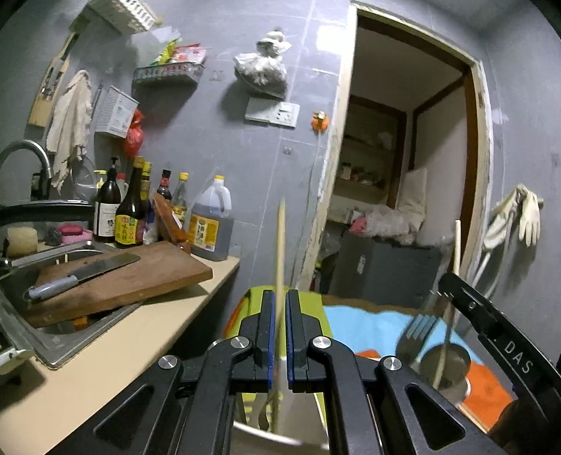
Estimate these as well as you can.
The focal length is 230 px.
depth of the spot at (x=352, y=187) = 79.8 inches
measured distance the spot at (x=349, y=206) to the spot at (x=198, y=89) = 65.5 inches
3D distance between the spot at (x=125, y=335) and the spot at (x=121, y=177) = 22.5 inches
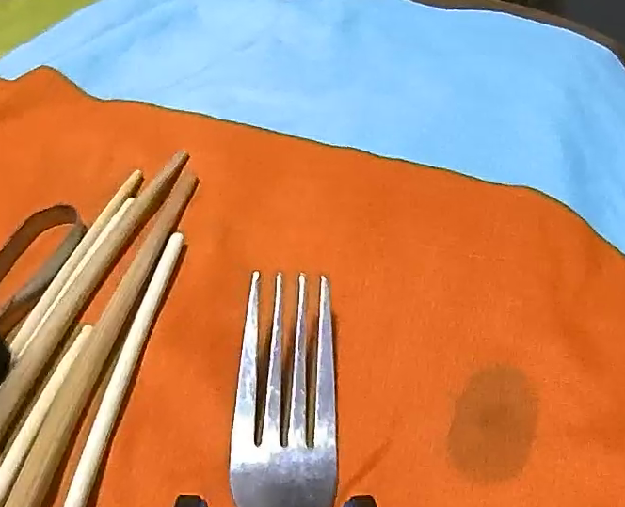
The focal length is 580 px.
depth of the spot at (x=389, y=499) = 4.6 inches
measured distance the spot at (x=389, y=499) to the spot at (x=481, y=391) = 1.5 inches
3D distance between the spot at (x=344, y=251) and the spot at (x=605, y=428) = 3.6 inches
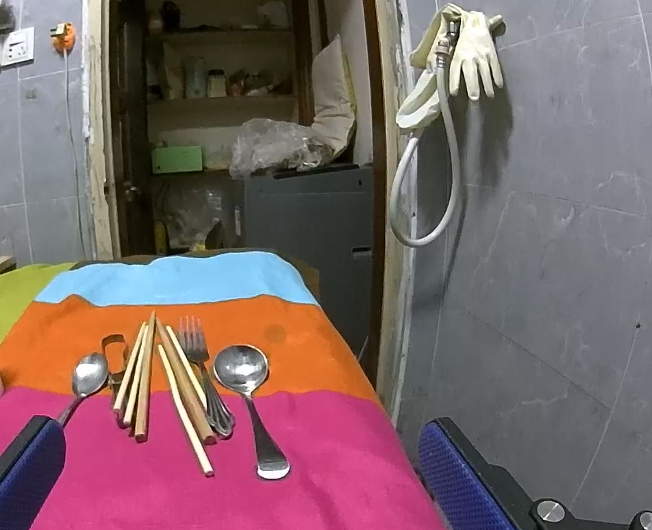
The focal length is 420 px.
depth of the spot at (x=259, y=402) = 11.3 inches
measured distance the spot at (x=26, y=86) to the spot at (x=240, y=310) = 30.7 inches
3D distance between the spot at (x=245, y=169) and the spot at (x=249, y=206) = 7.1 inches
